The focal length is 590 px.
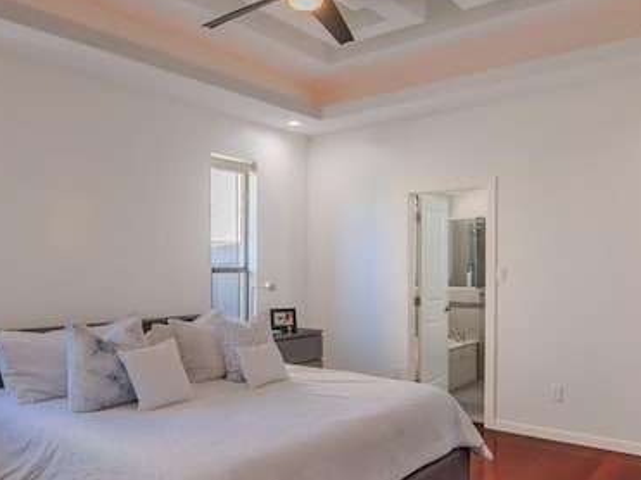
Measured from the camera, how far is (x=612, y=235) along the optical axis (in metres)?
4.36

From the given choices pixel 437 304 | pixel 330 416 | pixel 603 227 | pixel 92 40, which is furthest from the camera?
pixel 437 304

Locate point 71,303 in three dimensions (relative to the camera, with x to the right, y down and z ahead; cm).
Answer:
(-173, 44, 396)

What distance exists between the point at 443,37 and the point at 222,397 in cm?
305

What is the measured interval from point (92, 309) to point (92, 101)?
149 cm

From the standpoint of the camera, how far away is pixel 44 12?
3.38 m

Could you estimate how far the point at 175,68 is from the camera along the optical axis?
412cm

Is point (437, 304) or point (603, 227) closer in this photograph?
point (603, 227)

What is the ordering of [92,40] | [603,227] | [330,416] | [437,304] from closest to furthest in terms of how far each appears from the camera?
[330,416] → [92,40] → [603,227] → [437,304]

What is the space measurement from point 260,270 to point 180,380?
8.13 feet

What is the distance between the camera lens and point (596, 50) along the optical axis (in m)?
4.05

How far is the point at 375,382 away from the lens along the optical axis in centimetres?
352

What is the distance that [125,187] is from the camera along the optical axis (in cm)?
435

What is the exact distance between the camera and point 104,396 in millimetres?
2891

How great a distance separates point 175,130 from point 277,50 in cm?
103

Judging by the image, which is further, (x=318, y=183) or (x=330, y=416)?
(x=318, y=183)

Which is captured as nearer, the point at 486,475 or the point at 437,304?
the point at 486,475

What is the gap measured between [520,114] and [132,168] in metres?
3.08

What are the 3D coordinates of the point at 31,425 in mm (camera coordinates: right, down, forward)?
(-1370, 881, 2677)

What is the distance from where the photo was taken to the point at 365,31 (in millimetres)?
4315

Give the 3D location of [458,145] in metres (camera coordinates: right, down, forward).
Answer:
(1.17, -0.80, 5.12)

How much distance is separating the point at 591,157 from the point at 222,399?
3234 millimetres

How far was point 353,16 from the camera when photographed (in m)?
4.24
